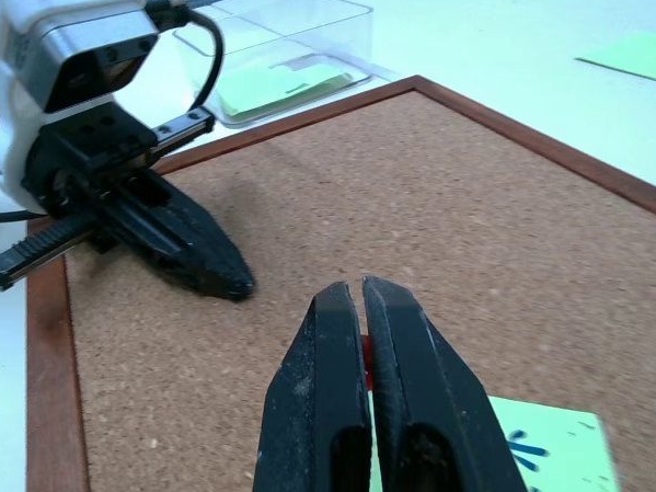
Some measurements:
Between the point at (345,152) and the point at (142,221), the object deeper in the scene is the point at (345,152).
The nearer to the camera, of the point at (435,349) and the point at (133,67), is the point at (435,349).
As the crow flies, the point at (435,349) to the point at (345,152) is 211 mm.
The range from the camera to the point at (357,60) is 372 mm.
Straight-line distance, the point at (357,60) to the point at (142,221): 262 mm.
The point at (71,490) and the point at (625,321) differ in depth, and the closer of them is the point at (71,490).
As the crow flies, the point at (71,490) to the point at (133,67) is 153 mm.
